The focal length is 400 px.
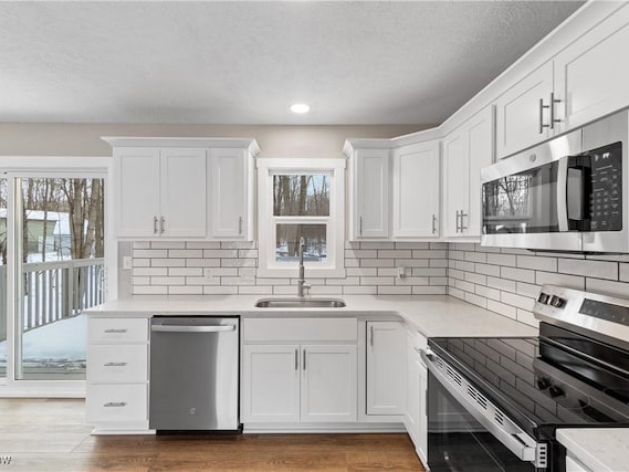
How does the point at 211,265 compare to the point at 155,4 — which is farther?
the point at 211,265

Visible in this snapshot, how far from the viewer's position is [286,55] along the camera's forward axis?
6.99 feet

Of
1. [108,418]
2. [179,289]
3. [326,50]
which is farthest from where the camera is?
[179,289]

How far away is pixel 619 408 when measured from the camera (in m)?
1.22

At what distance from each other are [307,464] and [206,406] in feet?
2.55

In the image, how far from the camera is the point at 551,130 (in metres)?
1.58

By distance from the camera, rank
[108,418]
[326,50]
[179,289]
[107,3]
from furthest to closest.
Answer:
[179,289], [108,418], [326,50], [107,3]

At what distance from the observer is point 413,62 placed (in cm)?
223

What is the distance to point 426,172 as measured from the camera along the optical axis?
292 cm

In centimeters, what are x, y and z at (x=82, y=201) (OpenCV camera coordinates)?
(-206, -30, 345)

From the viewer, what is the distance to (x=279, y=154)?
343 cm

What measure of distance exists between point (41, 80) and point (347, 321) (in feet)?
8.26

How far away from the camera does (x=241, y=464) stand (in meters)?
2.43

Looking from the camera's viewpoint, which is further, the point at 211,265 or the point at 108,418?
the point at 211,265

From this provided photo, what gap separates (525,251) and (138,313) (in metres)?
2.49

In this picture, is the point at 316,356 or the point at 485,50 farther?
the point at 316,356

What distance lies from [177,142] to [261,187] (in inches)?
30.8

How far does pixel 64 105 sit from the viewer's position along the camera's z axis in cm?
291

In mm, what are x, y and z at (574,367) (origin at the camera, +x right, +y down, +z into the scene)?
(1034, 524, 1612)

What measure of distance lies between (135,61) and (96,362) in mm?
1969

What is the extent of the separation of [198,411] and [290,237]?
1568mm

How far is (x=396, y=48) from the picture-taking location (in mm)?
2060

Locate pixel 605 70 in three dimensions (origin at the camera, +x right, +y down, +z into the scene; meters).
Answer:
(0.93, -0.53, 1.30)
